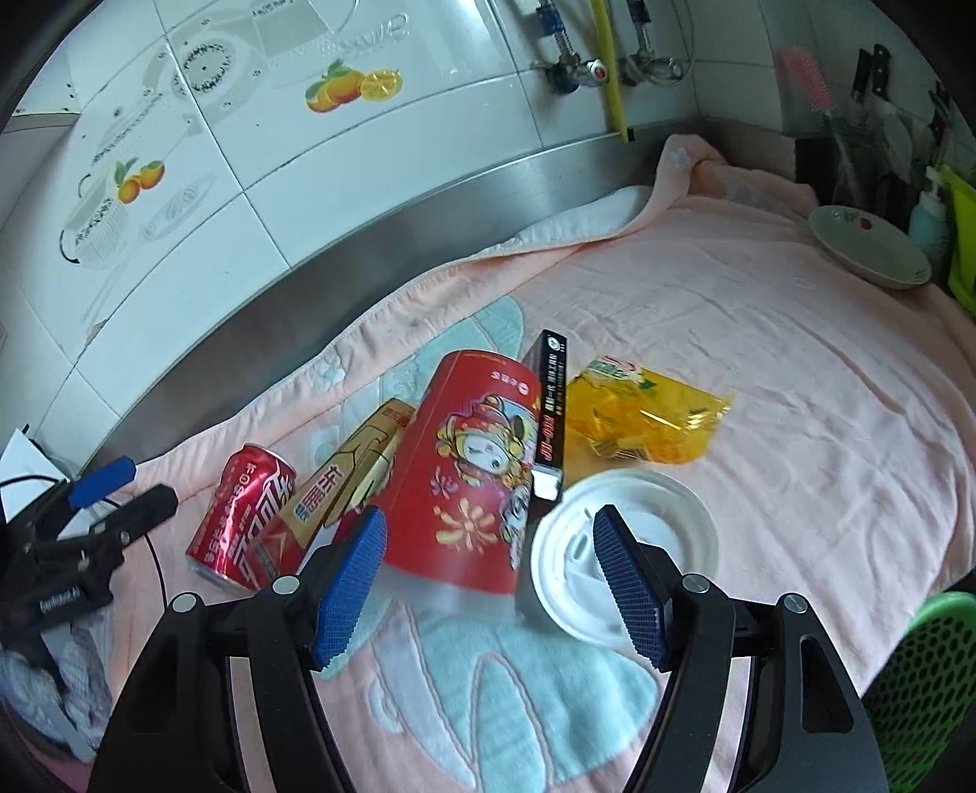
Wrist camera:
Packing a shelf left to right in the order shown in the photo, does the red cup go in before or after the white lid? before
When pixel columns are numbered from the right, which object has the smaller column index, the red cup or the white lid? the white lid
